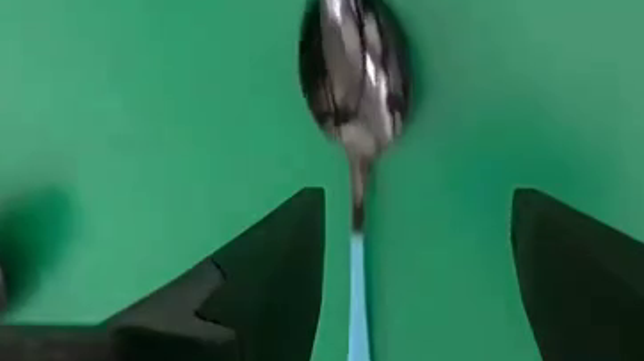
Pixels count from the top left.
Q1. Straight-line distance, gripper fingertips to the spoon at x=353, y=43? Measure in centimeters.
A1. 9.2 centimeters, roughly.

